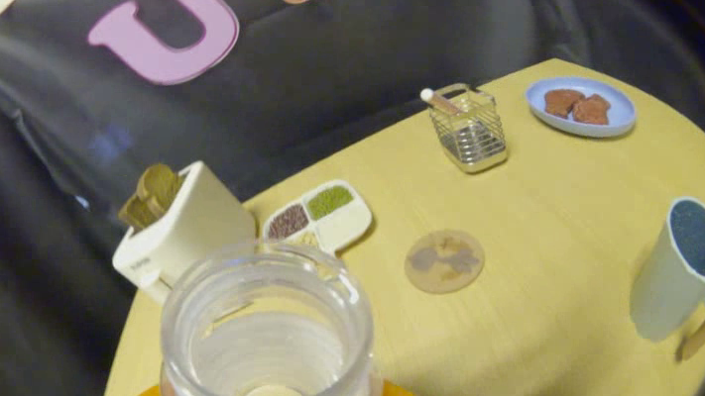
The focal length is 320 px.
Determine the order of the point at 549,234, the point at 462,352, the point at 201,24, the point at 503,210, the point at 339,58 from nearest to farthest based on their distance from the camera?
the point at 462,352, the point at 549,234, the point at 503,210, the point at 201,24, the point at 339,58

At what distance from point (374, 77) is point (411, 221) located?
44.2 centimetres

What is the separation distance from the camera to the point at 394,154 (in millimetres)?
525

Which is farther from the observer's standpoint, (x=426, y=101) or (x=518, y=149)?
(x=518, y=149)

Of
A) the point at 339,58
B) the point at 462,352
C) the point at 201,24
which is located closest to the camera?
the point at 462,352

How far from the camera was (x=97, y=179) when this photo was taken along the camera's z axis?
0.60 metres

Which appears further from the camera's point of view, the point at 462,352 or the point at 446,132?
the point at 446,132

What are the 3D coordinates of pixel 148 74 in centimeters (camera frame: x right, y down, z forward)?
(-39.6, -31.9, 53.8)

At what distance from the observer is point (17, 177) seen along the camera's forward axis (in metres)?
0.42

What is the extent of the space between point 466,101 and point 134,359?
65.9cm

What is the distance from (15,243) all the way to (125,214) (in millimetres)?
366

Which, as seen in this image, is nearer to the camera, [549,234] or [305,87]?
[549,234]

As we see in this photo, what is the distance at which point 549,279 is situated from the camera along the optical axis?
26.5cm

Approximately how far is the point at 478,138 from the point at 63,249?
0.80m

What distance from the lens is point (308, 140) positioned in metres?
0.72

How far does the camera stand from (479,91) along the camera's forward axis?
0.38 metres

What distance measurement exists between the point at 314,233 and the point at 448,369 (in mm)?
252

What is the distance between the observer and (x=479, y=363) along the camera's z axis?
22.6 cm

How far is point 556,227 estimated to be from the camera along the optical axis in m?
0.31

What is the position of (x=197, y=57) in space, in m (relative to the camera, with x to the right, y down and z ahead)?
(-0.288, -0.345, 0.556)

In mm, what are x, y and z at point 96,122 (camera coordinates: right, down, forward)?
(-541, -225, 542)

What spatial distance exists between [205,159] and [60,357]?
1.945 feet

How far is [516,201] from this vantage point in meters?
0.36
